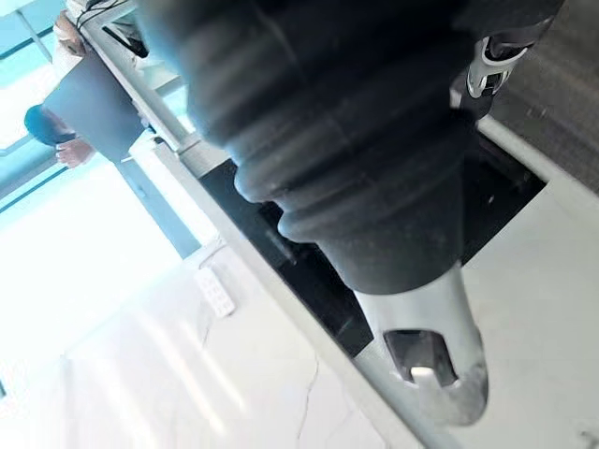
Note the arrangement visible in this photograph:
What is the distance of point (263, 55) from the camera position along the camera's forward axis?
4.75 inches

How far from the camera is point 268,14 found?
0.113 m

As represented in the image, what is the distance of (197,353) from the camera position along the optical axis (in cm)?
72.2

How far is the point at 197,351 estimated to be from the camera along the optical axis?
0.722m

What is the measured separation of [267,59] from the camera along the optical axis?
0.121 m

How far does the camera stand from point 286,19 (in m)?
0.113
